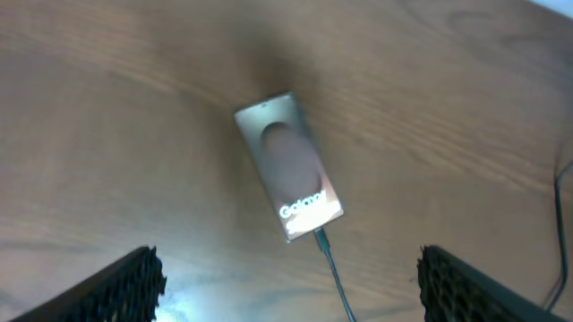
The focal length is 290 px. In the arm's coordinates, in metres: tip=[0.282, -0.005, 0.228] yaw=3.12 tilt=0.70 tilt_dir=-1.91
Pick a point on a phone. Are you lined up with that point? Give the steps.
Phone: at (271, 124)
Where the gripper would land if lowered vertically: (233, 234)
Error right in the image ~ 0.038 m
Error up in the image ~ 0.126 m
Image right, in the arm's axes = (cos(yaw), sin(yaw)) = (cos(3.12), sin(3.12)) = (-1.000, 0.022)
Image up, in the arm's axes = (-sin(yaw), cos(yaw)) = (-0.022, -1.000)
Move = error right * image right + error up * image up = 0.038 * (-1.000, 0.022) + 0.126 * (-0.022, -1.000) = (-0.041, -0.125) m
Goal = tip + move = (0.282, -0.005) + (-0.041, -0.125) = (0.241, -0.130) m
Length of the move = sqrt((-0.041)**2 + (-0.125)**2) = 0.132 m
Lined up (within 0.02 m)? 0.132 >= 0.02, so no
